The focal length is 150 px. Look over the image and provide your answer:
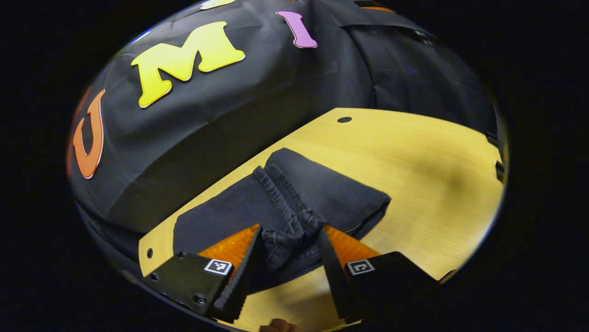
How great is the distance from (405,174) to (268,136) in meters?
0.43

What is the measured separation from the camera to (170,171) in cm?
33.0

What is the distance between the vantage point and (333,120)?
505 mm

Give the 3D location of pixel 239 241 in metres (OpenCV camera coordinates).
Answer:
(-0.046, 0.070, 0.105)

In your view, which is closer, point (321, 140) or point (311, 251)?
point (311, 251)

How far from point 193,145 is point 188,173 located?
0.10 m

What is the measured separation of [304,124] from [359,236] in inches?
20.14

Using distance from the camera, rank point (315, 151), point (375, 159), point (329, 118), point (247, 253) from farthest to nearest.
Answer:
point (329, 118) → point (315, 151) → point (375, 159) → point (247, 253)

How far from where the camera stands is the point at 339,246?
9.4cm

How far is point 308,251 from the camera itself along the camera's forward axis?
138 millimetres

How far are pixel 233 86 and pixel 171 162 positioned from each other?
0.31 meters

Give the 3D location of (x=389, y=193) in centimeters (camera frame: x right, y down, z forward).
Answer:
(15.4, 4.6, 19.6)

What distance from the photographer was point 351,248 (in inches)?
3.52

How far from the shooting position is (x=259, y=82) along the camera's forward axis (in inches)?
15.43

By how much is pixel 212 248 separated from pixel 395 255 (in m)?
0.13

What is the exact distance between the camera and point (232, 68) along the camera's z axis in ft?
1.05

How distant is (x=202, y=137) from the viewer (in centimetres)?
35.9

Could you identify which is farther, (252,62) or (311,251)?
(252,62)

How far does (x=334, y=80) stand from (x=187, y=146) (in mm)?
654

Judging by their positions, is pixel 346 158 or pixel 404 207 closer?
pixel 404 207

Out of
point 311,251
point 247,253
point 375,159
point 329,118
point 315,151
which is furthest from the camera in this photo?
point 329,118

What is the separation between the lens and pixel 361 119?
43.9 cm

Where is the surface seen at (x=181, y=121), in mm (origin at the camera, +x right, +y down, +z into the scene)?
(-310, -147, 300)
